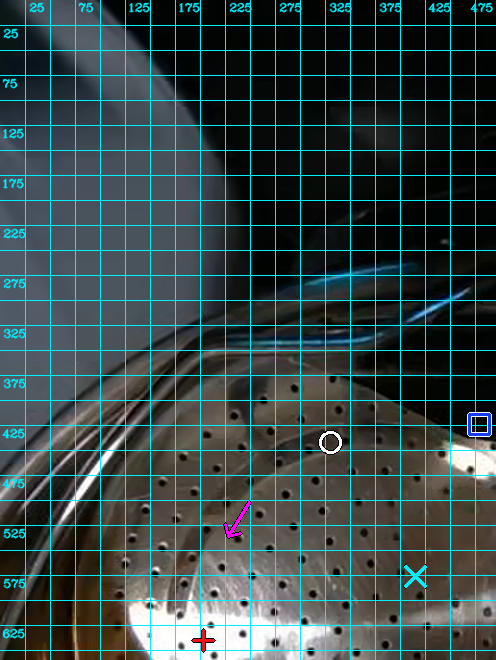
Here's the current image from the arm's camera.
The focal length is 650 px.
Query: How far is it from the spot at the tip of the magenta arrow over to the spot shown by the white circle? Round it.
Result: Roughly 3 centimeters.
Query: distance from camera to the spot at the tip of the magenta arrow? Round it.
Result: Roughly 16 centimeters.
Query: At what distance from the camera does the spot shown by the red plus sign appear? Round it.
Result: Roughly 16 centimeters.
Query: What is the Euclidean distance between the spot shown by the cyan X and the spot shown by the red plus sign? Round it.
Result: Roughly 6 centimeters.
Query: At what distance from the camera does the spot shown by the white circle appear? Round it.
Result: Roughly 16 centimeters.
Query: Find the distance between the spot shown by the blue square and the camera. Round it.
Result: Roughly 7 centimeters.
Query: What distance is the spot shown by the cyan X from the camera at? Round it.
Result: Roughly 16 centimeters.
